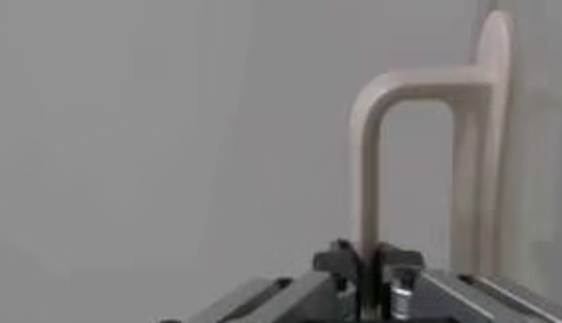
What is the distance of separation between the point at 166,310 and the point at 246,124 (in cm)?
18.2

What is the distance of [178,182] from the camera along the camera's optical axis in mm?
574

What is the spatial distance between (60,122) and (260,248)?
204mm

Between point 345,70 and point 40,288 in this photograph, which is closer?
point 345,70

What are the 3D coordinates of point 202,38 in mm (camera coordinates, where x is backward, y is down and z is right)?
(-543, -102, -65)

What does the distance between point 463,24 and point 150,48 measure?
0.850 ft

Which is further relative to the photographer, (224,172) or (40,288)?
(40,288)

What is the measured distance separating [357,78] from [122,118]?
204 millimetres

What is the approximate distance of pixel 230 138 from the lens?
0.557m

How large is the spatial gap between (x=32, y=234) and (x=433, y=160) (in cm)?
35.8

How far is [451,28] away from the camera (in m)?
0.513

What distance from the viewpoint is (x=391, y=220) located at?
1.832 ft

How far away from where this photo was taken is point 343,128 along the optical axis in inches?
21.34

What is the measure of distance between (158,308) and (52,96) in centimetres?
20.6

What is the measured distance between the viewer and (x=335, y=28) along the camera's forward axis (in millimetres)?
524

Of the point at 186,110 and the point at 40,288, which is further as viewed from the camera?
the point at 40,288

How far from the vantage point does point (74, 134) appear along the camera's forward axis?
58.3cm

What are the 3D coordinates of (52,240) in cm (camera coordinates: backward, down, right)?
(-60.3, 6.8, -20.1)

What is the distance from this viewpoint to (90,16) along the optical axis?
560 mm

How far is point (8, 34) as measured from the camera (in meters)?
0.578

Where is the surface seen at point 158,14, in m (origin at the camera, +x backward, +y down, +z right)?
(-0.548, -0.122, -0.102)
